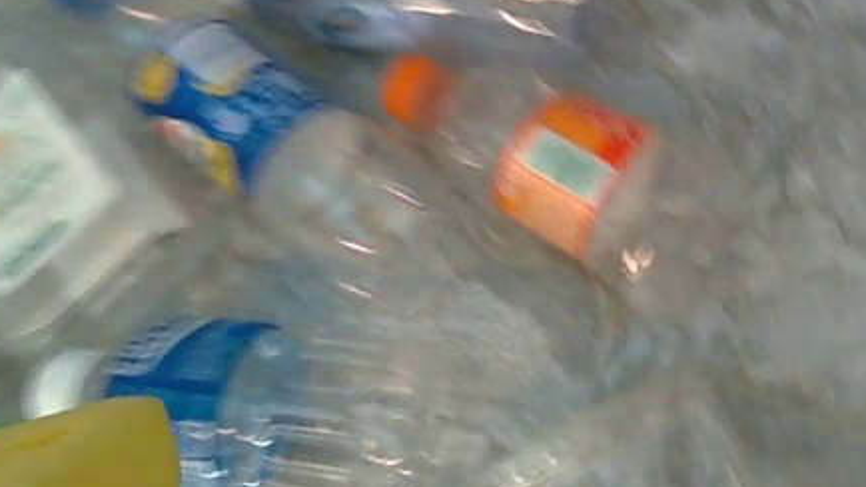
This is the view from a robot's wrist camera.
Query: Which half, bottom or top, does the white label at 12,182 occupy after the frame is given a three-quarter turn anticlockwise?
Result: top
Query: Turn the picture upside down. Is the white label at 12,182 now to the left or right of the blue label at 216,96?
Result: right
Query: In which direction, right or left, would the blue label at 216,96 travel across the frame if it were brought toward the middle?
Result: right
